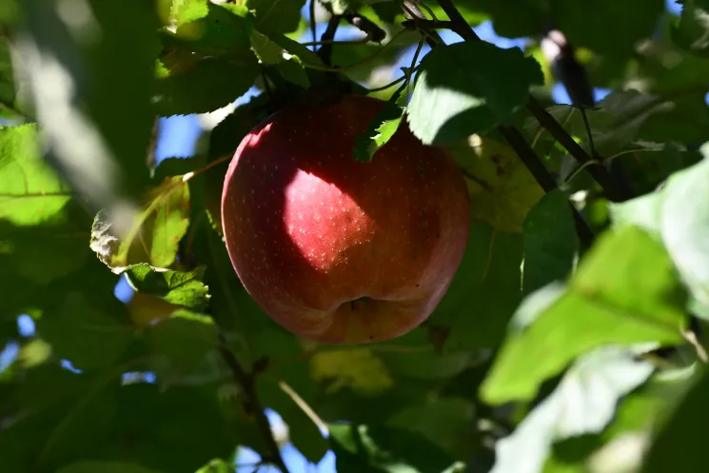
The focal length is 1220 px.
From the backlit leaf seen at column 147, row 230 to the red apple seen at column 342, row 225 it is 3 inches.
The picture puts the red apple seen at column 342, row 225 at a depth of 15 inches.
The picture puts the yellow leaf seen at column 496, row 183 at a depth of 17 inches.
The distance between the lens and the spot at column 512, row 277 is 18 inches.
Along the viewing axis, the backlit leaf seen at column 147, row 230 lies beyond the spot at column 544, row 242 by 4 inches.
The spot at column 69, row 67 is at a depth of 9 inches.
